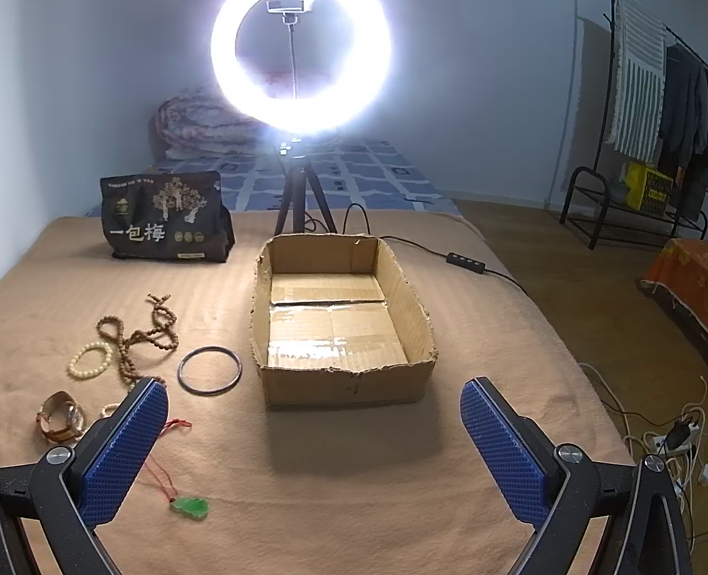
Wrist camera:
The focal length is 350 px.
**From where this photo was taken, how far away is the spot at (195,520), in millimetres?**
It's about 213 mm away.

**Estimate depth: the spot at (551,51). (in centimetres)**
It's 144.5 cm away.

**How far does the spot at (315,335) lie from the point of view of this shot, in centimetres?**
Its depth is about 40.8 cm.

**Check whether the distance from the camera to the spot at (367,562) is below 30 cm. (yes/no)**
Yes.

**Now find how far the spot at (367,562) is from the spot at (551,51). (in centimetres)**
Around 230.7 cm, point to point.

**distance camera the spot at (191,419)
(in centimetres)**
Depth: 29.3 cm.

